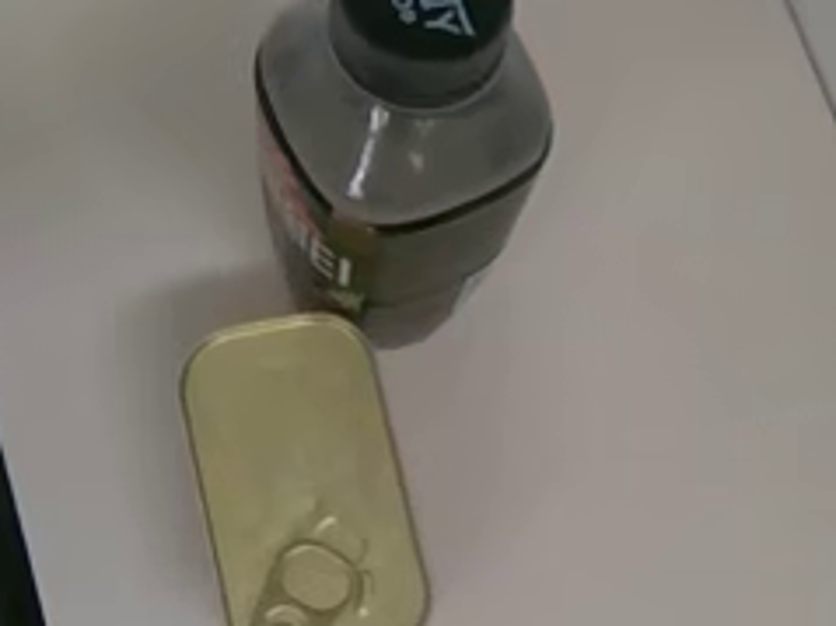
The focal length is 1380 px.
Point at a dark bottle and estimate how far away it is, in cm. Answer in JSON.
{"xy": [404, 106], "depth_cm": 30.7}
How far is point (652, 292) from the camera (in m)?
0.466
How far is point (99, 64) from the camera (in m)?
0.453
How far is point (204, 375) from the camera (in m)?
0.380
